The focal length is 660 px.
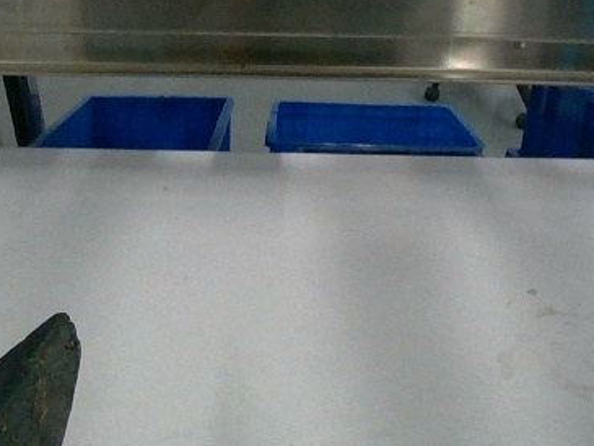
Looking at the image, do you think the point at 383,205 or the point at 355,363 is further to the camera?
the point at 383,205

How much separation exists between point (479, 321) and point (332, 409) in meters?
0.111

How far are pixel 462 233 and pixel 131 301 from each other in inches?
9.05

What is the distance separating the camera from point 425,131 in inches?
59.03

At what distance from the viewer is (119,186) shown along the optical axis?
1.653 ft

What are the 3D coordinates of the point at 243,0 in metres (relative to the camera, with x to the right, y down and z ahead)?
(-0.036, -0.152, 0.442)

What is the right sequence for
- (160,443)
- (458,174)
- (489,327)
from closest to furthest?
(160,443) < (489,327) < (458,174)

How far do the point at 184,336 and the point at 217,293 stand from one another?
0.040 metres

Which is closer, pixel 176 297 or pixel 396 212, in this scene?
pixel 176 297

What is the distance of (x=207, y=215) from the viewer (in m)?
0.473

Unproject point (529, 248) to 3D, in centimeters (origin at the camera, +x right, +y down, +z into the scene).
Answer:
(16.0, 1.7, 45.2)

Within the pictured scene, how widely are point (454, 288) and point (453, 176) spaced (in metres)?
0.143

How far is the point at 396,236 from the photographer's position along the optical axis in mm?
459

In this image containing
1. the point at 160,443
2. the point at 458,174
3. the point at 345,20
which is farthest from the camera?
the point at 458,174

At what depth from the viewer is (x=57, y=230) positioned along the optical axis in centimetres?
45.6

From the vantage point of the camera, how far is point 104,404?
0.333m

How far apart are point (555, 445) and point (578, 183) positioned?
269mm

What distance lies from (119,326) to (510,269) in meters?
0.248

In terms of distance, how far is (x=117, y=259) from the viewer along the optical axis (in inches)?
16.91

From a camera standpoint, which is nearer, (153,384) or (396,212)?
(153,384)

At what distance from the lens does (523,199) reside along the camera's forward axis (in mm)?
505

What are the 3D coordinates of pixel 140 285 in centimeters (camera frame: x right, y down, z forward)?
(-9.6, 3.8, 41.0)

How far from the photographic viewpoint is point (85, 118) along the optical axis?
4.688 ft
